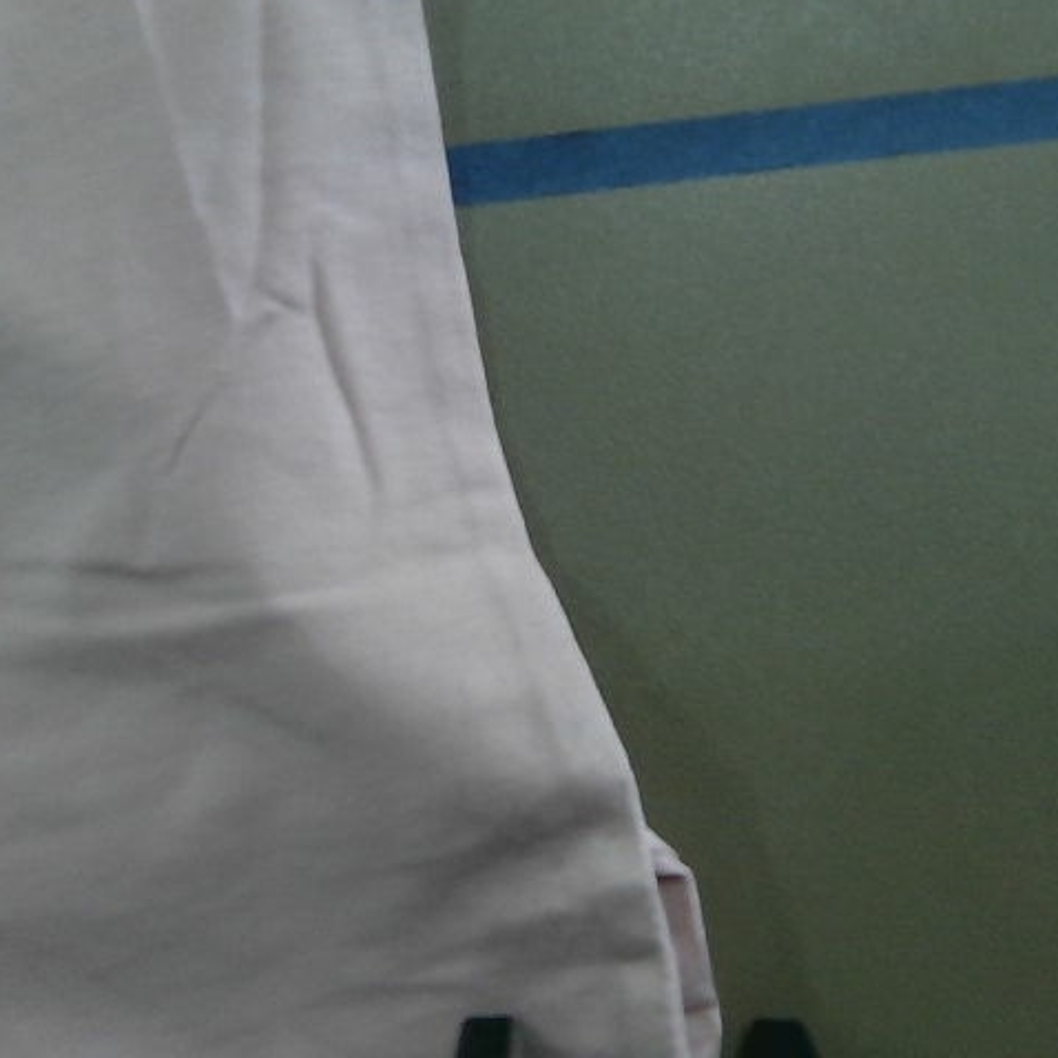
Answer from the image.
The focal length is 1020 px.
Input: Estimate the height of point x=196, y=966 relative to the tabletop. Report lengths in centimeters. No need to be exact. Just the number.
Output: 0
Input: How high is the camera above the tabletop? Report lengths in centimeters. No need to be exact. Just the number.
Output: 16
